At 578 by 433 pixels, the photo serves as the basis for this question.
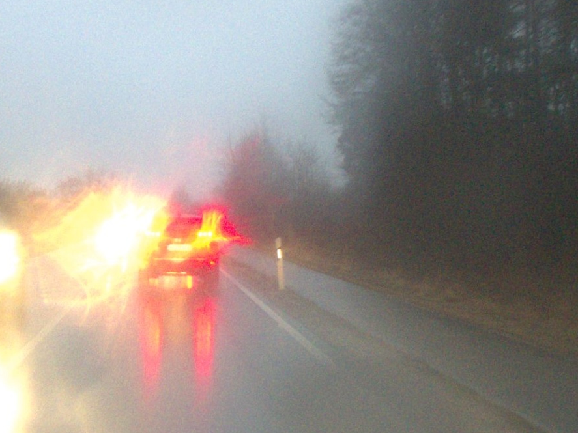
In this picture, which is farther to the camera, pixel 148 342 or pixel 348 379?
pixel 148 342

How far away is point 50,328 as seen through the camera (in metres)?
14.2

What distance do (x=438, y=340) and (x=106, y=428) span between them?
8447 millimetres

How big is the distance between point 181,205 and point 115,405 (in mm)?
13029

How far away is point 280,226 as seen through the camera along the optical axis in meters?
22.9

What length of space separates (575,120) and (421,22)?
32.9 feet

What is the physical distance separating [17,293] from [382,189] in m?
37.0

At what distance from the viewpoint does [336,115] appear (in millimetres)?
36502

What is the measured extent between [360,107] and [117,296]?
1408 cm

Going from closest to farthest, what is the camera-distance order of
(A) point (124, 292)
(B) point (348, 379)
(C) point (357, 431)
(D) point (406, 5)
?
(C) point (357, 431), (B) point (348, 379), (A) point (124, 292), (D) point (406, 5)

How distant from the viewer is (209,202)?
859 inches

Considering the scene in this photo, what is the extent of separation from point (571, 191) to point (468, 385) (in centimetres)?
2195

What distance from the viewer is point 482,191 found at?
3742cm

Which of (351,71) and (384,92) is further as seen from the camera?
(351,71)

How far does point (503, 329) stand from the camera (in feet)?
55.0

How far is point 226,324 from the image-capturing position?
70.8ft

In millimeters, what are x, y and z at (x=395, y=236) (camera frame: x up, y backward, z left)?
(-1038, -58211, -5752)

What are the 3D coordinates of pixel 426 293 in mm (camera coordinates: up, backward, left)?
(-1737, -25068, -3201)

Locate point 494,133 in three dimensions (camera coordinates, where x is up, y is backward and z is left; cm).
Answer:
(208, -2820, -535)

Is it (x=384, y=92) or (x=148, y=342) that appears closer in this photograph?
(x=148, y=342)

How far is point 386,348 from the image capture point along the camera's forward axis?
13.6 metres

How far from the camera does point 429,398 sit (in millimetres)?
9631

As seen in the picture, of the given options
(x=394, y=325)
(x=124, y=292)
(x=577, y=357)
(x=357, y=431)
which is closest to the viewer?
(x=357, y=431)
